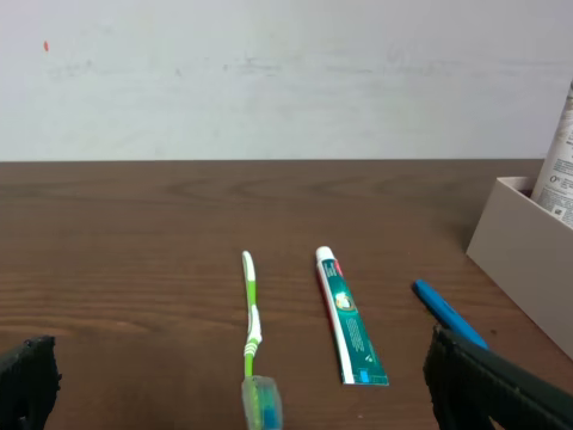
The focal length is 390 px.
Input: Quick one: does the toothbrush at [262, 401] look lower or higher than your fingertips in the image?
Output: lower
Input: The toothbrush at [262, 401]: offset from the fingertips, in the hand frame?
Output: 1.9 centimetres right; 14.7 centimetres down; 10.2 centimetres forward
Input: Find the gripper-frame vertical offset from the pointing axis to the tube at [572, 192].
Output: 5.2 centimetres down
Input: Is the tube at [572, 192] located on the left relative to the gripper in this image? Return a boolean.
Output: false
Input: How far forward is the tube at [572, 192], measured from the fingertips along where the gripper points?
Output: 22.8 centimetres
